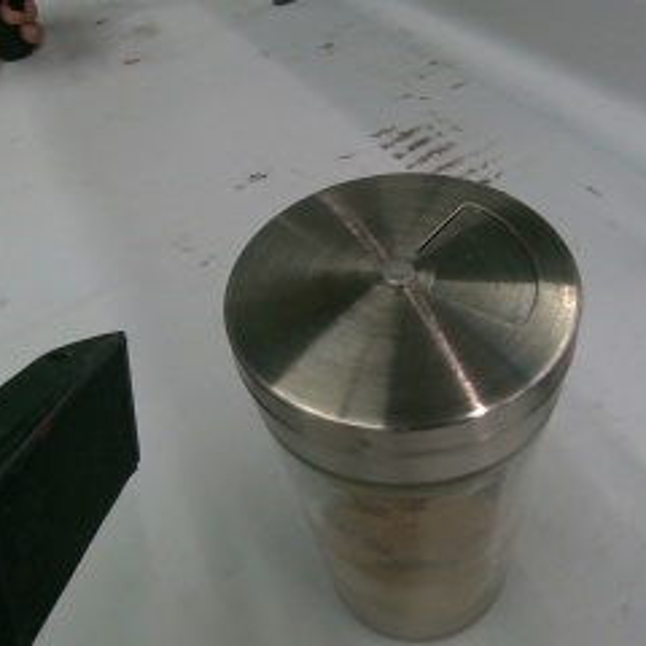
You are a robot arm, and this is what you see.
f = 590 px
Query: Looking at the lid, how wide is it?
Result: 0.045 m
